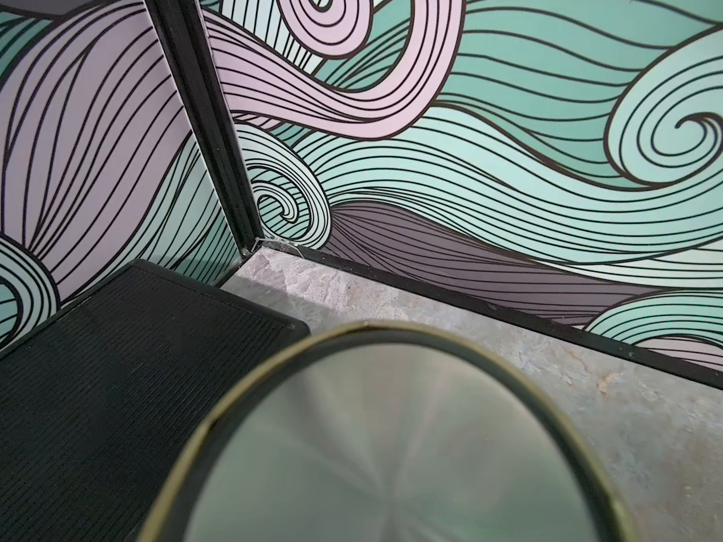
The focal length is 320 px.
[INFO] distance from camera to the point at (169, 334): 26.7 centimeters
[INFO] proximity winner the point at (59, 421) vs the point at (148, 23): the point at (59, 421)
[INFO] the point at (623, 481) / the point at (67, 252) distance: 49.1 centimeters
[INFO] depth at the point at (623, 481): 22.2 centimeters
